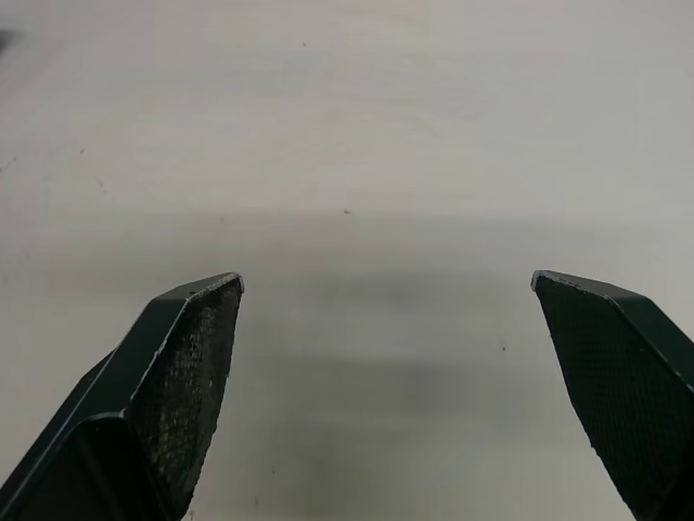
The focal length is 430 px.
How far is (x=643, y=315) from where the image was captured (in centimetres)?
7.0

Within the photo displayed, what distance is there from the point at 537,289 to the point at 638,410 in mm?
39

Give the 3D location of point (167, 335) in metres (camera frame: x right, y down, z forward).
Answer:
(-0.027, 0.012, 0.064)

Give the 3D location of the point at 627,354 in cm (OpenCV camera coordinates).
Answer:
(4.6, 1.6, 6.8)

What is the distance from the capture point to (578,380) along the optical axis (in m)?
0.083

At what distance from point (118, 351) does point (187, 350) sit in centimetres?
1.1

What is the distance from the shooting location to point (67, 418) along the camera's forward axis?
0.055 metres

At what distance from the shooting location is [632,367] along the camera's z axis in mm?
67

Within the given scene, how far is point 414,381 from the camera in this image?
111mm

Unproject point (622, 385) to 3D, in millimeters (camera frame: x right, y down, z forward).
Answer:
(46, 22, 69)

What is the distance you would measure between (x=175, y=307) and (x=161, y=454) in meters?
0.022

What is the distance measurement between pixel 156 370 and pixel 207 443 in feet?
0.071

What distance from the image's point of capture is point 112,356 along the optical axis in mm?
61

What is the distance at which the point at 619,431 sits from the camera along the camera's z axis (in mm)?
70

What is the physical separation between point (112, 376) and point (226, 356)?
0.096ft

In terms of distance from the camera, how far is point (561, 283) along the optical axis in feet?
0.293

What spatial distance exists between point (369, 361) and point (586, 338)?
5.7cm

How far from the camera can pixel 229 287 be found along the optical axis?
93 millimetres
